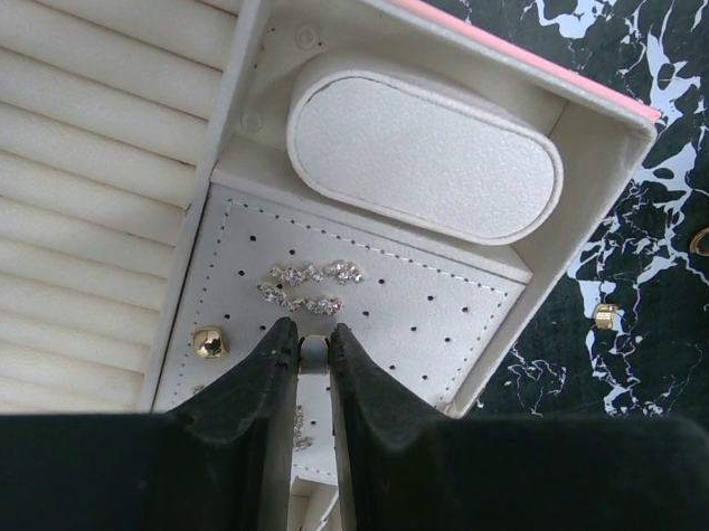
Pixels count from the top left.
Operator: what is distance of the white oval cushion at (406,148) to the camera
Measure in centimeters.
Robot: 11.6 cm.
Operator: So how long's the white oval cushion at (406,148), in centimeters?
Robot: 7.0 cm.
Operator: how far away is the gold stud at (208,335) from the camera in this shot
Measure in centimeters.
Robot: 15.4 cm.
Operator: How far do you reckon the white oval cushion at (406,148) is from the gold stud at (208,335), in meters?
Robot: 0.084 m.
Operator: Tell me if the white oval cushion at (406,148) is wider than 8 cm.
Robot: No.
